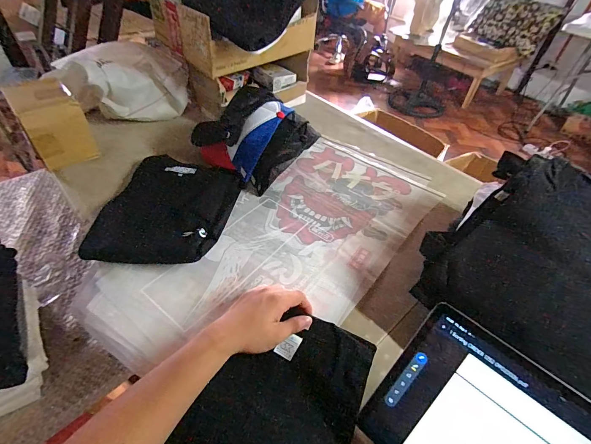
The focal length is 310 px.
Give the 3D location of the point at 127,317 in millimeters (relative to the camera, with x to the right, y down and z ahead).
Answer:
(-242, 138, 453)

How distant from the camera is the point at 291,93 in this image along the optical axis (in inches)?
36.48

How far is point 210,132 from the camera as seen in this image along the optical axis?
732mm

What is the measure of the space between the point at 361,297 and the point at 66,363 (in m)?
0.480

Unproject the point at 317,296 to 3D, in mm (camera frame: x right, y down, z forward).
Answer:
(35, 116, 493)

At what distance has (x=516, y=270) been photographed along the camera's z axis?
0.416m

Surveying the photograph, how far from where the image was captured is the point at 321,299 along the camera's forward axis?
49.0 centimetres

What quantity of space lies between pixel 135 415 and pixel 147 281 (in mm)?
212

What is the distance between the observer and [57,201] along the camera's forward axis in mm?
761

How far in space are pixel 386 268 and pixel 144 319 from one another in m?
0.390

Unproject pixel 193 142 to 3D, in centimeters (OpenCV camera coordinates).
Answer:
(-23.3, -18.0, 71.7)

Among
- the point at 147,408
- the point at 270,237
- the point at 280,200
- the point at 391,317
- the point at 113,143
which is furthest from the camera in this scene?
the point at 113,143

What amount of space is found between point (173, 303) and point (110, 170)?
0.382 meters

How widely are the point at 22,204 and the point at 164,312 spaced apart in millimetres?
568

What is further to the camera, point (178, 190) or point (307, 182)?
point (307, 182)

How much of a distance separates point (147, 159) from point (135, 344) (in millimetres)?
408

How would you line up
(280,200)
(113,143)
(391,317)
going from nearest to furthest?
1. (391,317)
2. (280,200)
3. (113,143)

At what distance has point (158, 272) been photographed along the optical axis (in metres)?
0.497

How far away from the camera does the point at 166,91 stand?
2.501 ft

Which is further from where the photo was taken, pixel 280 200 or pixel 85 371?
pixel 280 200

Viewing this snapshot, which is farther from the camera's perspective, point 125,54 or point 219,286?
point 125,54

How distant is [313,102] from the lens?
974 mm

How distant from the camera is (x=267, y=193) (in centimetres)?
66.1
